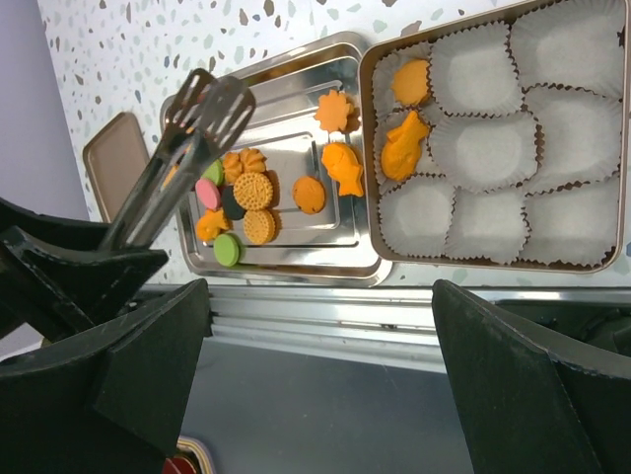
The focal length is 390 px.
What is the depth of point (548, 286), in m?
0.33
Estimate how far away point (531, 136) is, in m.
0.30
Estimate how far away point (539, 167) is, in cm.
29.9
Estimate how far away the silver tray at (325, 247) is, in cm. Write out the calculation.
True size ≈ 25.9 cm
Edges: (265, 60), (288, 280)
Size in the image = sqrt((288 - 265)^2 + (280 - 60)^2) = 221 px
Depth = focal length * true size / size in the image = 390 * 25.9 / 221 = 45.7 cm
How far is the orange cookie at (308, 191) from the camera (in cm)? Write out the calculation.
True size ≈ 4.2 cm
Edges: (308, 176), (308, 213)
Size in the image = 213 - 176 = 37 px
Depth = focal length * true size / size in the image = 390 * 4.2 / 37 = 44.3 cm
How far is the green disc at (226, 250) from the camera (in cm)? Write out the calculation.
True size ≈ 4.4 cm
Edges: (226, 234), (226, 266)
Size in the image = 266 - 234 = 32 px
Depth = focal length * true size / size in the image = 390 * 4.4 / 32 = 53.6 cm
